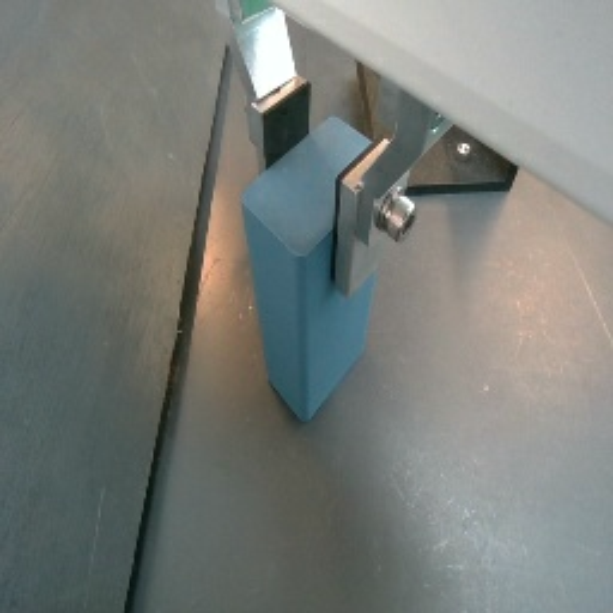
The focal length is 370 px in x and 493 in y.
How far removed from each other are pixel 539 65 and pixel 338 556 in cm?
16.1

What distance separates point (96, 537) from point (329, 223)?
5.44 inches

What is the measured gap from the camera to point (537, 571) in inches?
6.37

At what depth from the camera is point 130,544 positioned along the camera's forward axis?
0.165 meters

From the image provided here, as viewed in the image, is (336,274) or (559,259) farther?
(559,259)

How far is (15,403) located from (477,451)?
0.693 ft

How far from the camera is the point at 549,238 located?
24.7cm

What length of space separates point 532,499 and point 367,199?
0.141 m

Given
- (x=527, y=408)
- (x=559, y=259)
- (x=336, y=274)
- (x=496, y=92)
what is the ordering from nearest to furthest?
(x=496, y=92), (x=336, y=274), (x=527, y=408), (x=559, y=259)

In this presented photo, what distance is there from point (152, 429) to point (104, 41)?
0.206 meters

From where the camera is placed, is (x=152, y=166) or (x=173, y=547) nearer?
(x=173, y=547)

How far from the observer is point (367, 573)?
0.166 metres

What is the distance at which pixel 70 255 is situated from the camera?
189mm

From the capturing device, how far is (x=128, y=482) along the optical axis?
0.566 ft

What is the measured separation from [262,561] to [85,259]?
0.474ft

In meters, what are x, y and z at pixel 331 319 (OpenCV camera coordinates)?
(0.015, 0.005, 0.172)

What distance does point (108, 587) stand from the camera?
0.154 meters

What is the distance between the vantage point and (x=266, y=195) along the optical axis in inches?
5.61

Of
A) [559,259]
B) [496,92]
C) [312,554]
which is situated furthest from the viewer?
[559,259]

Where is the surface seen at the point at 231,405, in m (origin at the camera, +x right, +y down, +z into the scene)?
(-0.038, 0.041, 0.206)

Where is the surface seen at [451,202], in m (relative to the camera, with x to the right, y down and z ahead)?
(0.109, -0.056, 0.267)

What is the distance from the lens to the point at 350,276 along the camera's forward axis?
0.474 ft

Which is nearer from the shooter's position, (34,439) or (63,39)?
(34,439)
